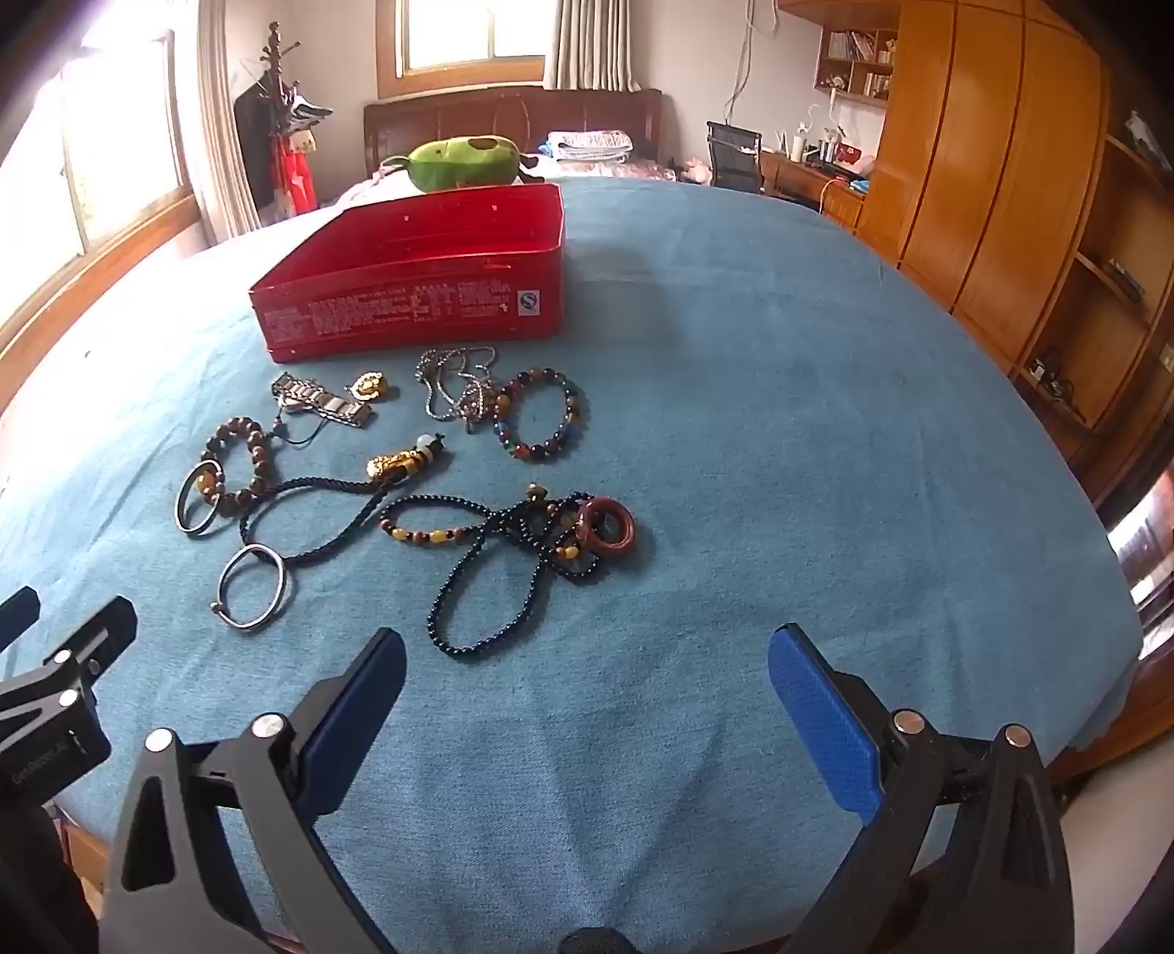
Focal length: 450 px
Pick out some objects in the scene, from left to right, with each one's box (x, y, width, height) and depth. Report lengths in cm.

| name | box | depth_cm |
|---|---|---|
| brown bead bracelet | [195, 417, 77, 100] | 21.3 |
| red box | [249, 183, 315, 179] | 26.0 |
| gold pendant | [349, 371, 41, 32] | 26.4 |
| gold pendant | [366, 434, 76, 47] | 22.8 |
| black cord necklace | [379, 484, 256, 174] | 20.9 |
| green plush toy | [380, 136, 162, 57] | 53.1 |
| silver chain necklace | [415, 346, 82, 87] | 26.1 |
| colorful bead bracelet | [493, 368, 87, 93] | 27.2 |
| reddish-brown ring | [575, 497, 60, 59] | 20.0 |
| black office chair | [707, 122, 55, 72] | 167.5 |

